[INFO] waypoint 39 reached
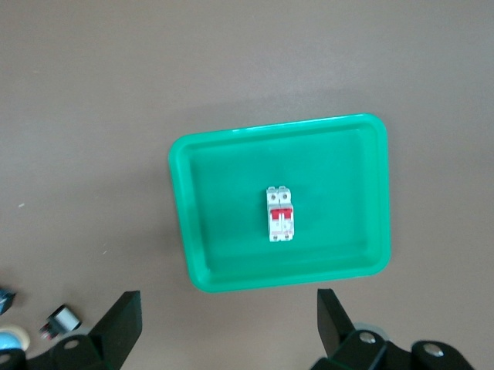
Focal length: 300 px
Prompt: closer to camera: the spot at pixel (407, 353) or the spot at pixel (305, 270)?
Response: It's the spot at pixel (407, 353).

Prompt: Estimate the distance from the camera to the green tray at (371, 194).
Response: The camera is 48.3cm from the green tray at (371, 194).

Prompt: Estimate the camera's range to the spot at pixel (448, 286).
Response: The spot at pixel (448, 286) sits about 52.3cm away.

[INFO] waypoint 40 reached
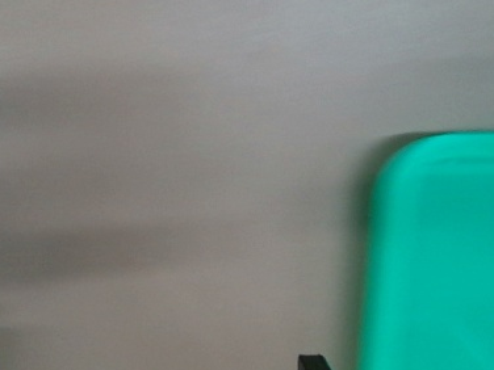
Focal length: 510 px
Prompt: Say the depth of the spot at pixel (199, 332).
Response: The spot at pixel (199, 332) sits about 34.0cm away.

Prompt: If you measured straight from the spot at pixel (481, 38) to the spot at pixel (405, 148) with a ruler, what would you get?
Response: Best guess: 8.2cm.

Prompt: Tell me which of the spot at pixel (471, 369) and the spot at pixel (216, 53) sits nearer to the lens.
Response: The spot at pixel (216, 53) is nearer.

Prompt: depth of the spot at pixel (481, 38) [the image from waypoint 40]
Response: The camera is 32.0cm from the spot at pixel (481, 38).

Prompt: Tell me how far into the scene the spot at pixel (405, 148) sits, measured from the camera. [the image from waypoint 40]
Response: Maybe 31.0cm.

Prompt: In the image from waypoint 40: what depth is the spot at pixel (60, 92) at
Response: About 28.7cm.

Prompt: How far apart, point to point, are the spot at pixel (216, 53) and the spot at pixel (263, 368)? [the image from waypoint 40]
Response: That's roughly 21.3cm.

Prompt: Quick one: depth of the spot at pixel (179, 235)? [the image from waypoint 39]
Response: Depth: 50.9cm.

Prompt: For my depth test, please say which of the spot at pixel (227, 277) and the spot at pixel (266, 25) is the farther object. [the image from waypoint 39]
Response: The more distant is the spot at pixel (227, 277).

